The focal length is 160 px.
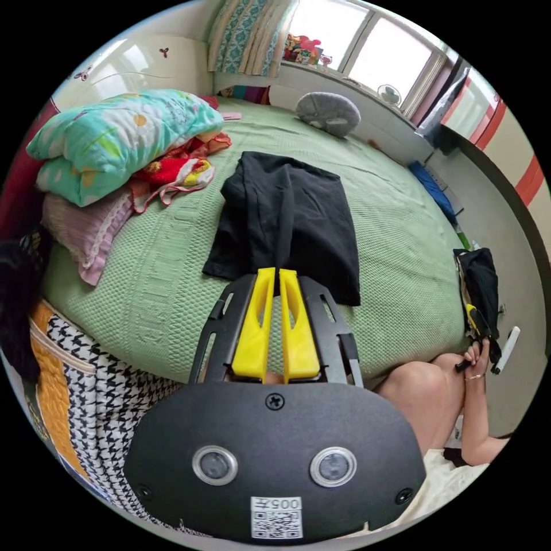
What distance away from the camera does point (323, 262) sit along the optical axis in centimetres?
27.0

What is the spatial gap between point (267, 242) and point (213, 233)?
0.350 ft

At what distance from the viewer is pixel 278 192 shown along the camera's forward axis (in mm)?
288

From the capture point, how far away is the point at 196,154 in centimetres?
32.9

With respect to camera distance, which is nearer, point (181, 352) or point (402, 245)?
point (181, 352)

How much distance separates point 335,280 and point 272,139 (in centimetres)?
61.6

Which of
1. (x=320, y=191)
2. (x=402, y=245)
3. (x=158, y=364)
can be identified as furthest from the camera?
(x=402, y=245)

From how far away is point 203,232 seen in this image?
0.265 meters

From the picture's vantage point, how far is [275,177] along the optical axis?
1.006ft

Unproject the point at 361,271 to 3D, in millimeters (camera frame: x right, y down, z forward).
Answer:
(185, -21, 330)

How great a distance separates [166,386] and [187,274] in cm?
38.6

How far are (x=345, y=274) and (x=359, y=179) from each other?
47.5 cm

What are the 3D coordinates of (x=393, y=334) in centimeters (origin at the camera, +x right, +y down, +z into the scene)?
(25.8, 12.2, 29.5)

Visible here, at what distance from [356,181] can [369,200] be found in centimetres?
9.8

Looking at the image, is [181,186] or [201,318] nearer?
[201,318]

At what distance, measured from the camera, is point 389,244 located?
1.285 ft

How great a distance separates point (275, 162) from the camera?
0.357m

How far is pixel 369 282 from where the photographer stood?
12.78 inches

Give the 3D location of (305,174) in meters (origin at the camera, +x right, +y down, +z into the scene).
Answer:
(0.071, -0.279, 0.370)

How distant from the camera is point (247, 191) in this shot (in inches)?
10.34

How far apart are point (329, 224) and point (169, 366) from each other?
0.380 meters

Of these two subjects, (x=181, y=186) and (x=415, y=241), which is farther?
(x=415, y=241)

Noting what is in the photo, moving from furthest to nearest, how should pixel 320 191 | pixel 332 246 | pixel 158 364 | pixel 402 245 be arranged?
pixel 402 245 > pixel 320 191 > pixel 332 246 > pixel 158 364
